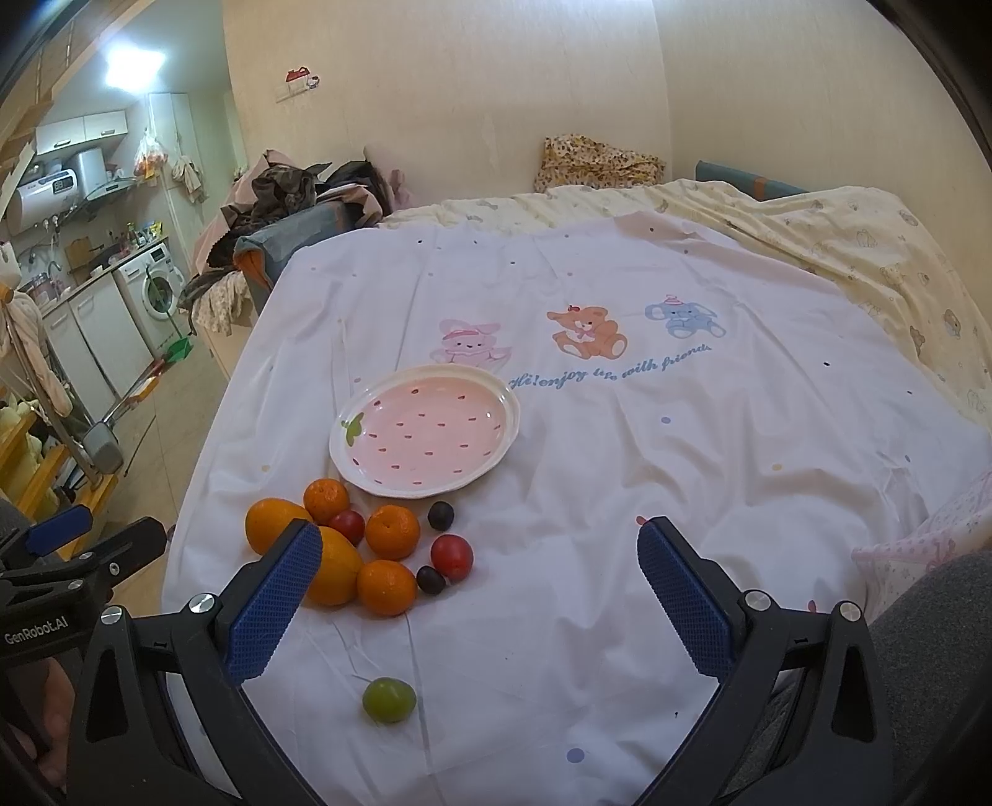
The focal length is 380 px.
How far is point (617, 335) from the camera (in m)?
0.498
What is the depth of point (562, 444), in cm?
36.4
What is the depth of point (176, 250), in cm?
208.6
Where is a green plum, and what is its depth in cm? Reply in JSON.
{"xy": [387, 699], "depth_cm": 17.3}
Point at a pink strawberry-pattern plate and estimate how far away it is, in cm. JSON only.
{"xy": [428, 427], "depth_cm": 41.9}
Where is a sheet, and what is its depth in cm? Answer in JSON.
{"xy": [682, 464], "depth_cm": 31.3}
